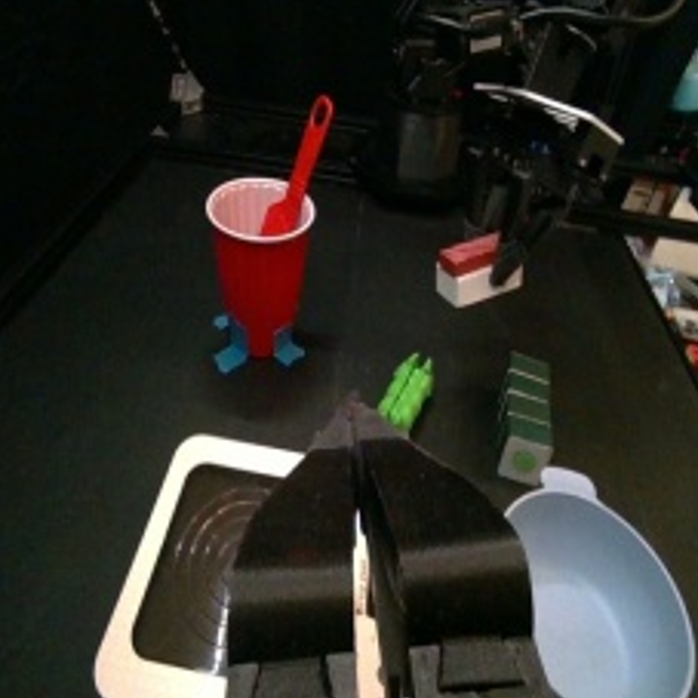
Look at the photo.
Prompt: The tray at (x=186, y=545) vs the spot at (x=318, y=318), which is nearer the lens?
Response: The tray at (x=186, y=545).

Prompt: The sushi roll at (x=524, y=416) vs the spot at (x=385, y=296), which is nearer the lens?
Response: The sushi roll at (x=524, y=416).

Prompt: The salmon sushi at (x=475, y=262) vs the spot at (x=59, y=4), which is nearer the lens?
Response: The salmon sushi at (x=475, y=262).

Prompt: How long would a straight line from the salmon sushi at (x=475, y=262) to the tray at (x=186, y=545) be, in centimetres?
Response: 27.7 centimetres.

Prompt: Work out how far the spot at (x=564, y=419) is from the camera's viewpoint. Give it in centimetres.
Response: 48.8 centimetres.

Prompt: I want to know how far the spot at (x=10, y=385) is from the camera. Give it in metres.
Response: 0.451 metres.

